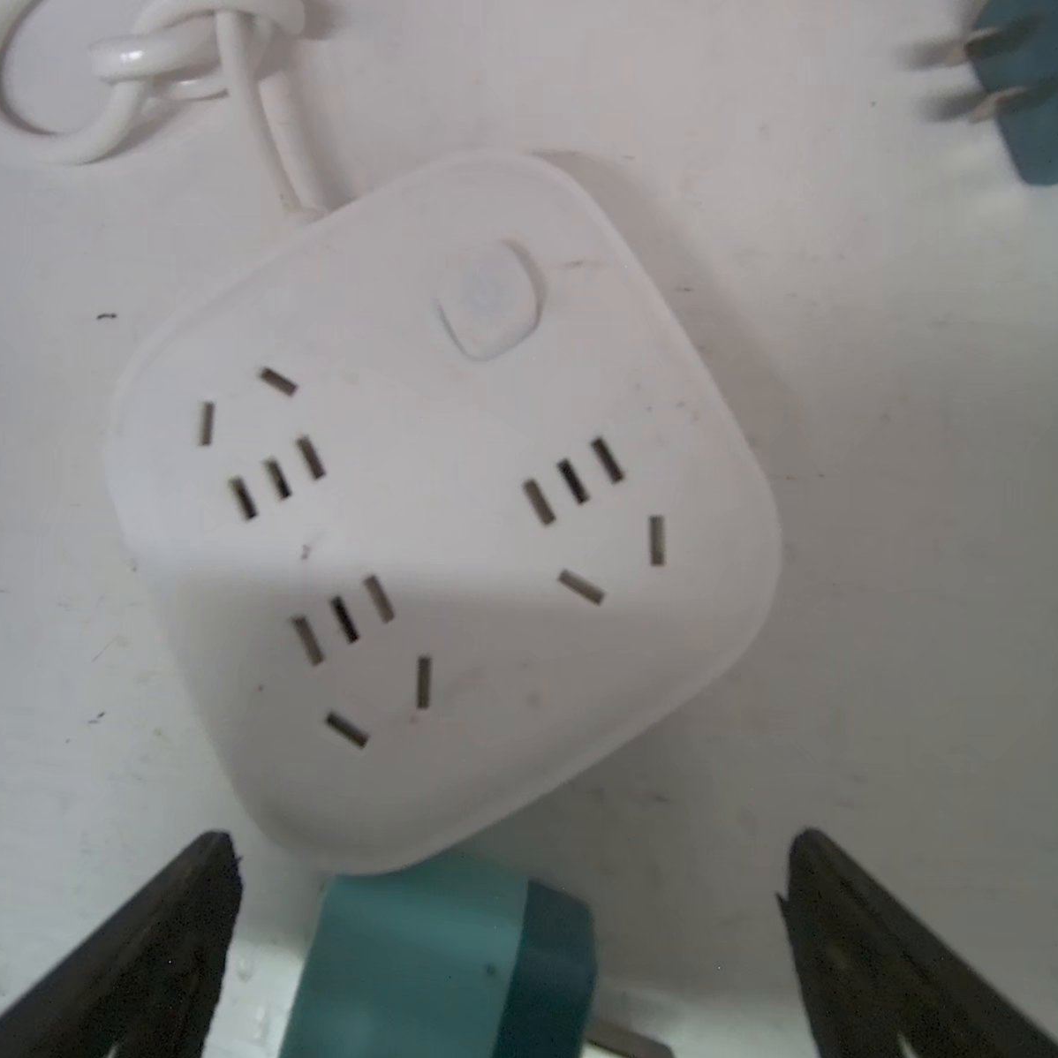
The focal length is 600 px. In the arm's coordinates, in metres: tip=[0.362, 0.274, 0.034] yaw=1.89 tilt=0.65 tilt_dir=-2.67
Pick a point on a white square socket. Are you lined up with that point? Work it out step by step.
White square socket: pixel (447, 513)
Where the gripper would land if it went straight down: (518, 818)
Gap right in the image ≈ -0.008 m
Gap up in the image ≈ 0.051 m
Image right, in the arm's axes = (cos(yaw), sin(yaw)) = (cos(1.89), sin(1.89)) = (-0.314, 0.949)
Image up, in the arm's axes = (-sin(yaw), cos(yaw)) = (-0.949, -0.314)
Move = gap right × image right + gap up × image up = -0.008 × (-0.314, 0.949) + 0.051 × (-0.949, -0.314) = (-0.046, -0.024) m
Target = tip + move = (0.362, 0.274) + (-0.046, -0.024) = (0.316, 0.250) m
Distance to move = √((-0.046)² + (-0.024)²) = 0.052 m
Lined up (within 0.02 m)? 0.052 ≥ 0.02, so no
